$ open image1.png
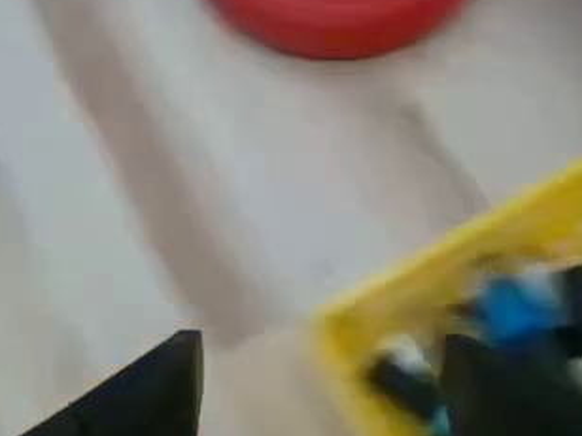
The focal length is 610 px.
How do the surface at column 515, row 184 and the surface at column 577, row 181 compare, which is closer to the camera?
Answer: The surface at column 577, row 181
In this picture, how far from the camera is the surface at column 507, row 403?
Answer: 82 millimeters
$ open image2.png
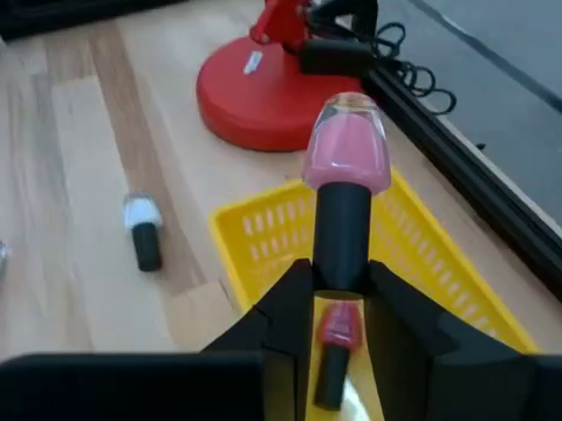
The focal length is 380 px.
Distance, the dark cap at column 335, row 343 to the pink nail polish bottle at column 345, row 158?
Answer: 134 millimeters
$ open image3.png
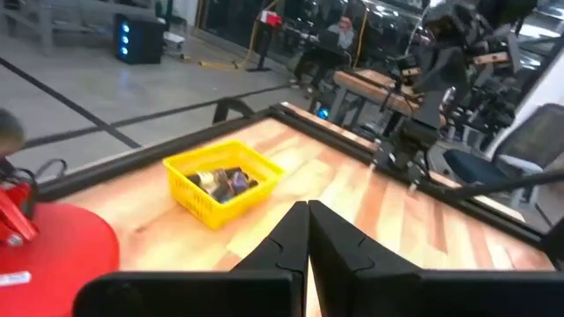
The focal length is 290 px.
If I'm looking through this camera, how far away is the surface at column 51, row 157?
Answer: 1600 millimeters
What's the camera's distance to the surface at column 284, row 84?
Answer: 4227 millimeters
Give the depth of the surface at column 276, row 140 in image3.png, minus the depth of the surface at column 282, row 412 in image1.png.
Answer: 450 millimeters
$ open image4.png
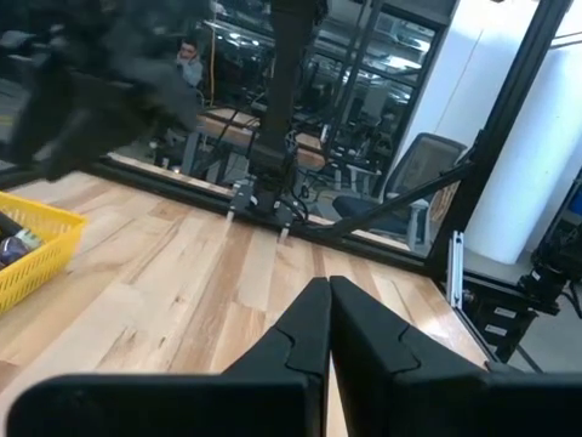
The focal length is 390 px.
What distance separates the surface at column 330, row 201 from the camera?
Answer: 2691 millimeters
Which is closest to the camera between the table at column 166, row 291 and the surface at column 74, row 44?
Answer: The surface at column 74, row 44
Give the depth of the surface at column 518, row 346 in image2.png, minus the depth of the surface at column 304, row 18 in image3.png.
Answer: -3560 millimeters
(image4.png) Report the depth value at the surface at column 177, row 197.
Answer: 745 millimeters
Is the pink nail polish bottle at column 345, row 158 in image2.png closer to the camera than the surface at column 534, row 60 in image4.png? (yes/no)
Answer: Yes
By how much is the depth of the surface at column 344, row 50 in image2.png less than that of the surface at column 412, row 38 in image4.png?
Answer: 3295 millimeters
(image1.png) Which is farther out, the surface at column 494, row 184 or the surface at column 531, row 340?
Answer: The surface at column 494, row 184
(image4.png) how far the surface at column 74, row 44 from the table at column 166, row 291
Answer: 272 millimeters
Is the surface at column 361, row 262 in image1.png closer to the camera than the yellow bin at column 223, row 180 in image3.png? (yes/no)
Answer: Yes
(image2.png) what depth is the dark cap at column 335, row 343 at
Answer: 206 millimeters
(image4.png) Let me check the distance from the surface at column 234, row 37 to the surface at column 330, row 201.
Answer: 1904 millimeters
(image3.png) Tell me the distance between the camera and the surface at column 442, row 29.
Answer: 433 millimeters
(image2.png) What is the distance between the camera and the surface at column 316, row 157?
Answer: 110 millimeters
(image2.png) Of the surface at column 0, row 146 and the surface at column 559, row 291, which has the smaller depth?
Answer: The surface at column 559, row 291
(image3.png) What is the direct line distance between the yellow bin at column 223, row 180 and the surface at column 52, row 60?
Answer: 3201 millimeters
